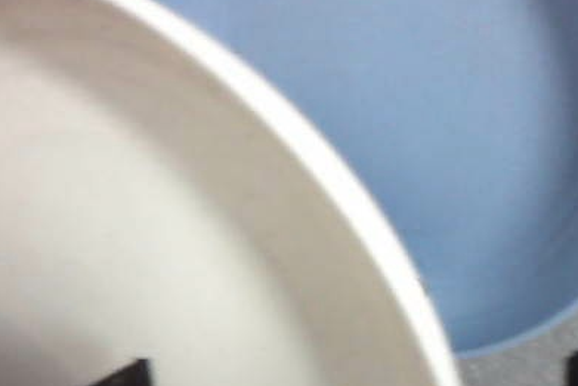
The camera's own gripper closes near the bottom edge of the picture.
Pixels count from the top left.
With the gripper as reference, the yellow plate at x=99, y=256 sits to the left.
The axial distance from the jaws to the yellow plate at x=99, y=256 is 3.4 cm.
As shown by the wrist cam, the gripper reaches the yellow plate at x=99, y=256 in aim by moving up.
